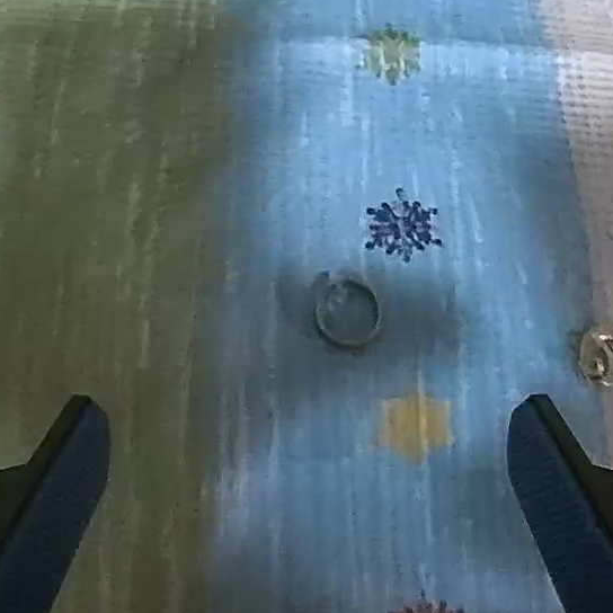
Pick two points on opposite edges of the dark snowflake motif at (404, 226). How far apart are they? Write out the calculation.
True size ~ 2.1 cm
Endpoints: (403, 261), (405, 194)
Size in the image = sqrt((405 - 403)**2 + (261 - 194)**2) = 67 px
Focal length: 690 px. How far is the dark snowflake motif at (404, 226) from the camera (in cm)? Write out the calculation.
Depth = focal length * true size / size in the image = 690 * 2.1 / 67 = 21.6 cm
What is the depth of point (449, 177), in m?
0.210
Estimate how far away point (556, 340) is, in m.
0.195
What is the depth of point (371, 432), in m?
0.182
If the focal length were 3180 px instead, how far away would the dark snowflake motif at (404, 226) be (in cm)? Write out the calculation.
Depth = focal length * true size / size in the image = 3180 * 2.1 / 67 = 99.7 cm
